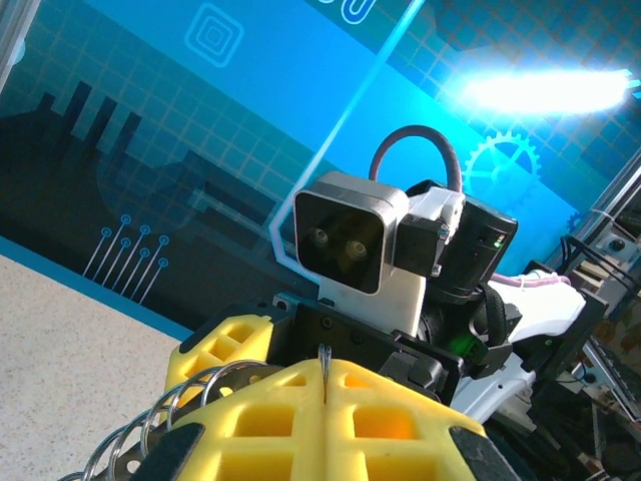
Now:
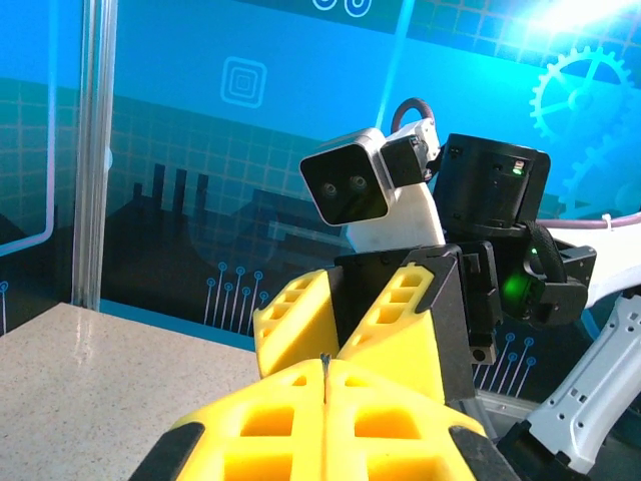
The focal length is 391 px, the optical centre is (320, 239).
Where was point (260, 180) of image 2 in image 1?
[199, 143]
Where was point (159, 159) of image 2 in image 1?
[87, 78]
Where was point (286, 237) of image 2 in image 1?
[207, 210]
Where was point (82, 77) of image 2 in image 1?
out of view
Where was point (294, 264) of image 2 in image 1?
[207, 239]
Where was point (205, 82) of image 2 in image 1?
[172, 17]
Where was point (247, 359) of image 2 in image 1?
[127, 325]
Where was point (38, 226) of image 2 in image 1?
out of view
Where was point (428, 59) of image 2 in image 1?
[397, 90]
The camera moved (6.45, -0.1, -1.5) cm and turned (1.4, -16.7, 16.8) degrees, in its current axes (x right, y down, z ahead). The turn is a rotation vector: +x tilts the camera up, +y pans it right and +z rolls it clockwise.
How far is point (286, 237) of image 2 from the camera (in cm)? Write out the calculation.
Same point in image 1: (207, 210)
Lens distortion: small
Corrected for the turn = (207, 210) rotated by (-1.4, 16.7, -16.8) degrees = (320, 237)
Parallax in x = 320 − 286 = 34 px
Pixels from centre = 320 − 320 = 0 px
Depth = (focal length × move right − pixels from centre × move ahead) ÷ parallax = (391 × 6.45 − 0 × (-1.5)) ÷ 34 = (2521.95 − 0) ÷ 34 = 2521.95 ÷ 34 = 74.2 cm
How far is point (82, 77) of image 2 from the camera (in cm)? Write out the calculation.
Same point in image 1: out of view, so can't triangulate
Depth by eye ≈ 66.3 cm
